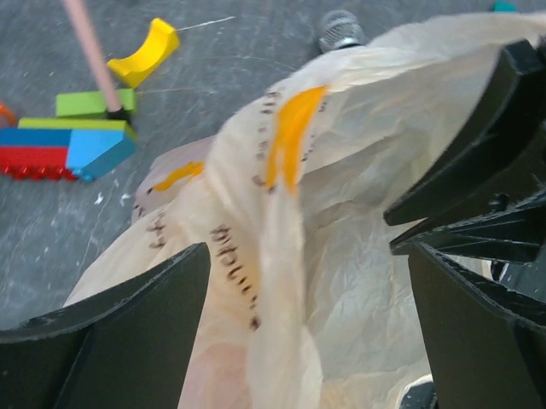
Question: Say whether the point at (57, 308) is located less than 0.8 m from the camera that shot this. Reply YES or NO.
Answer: YES.

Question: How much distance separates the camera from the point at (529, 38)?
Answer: Approx. 0.171 m.

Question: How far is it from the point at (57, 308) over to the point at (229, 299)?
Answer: Approx. 0.237 m.

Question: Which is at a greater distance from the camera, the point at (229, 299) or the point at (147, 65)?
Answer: The point at (147, 65).

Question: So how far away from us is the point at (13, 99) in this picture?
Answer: Approx. 0.415 m.

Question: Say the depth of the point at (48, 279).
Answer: Approx. 0.365 m.

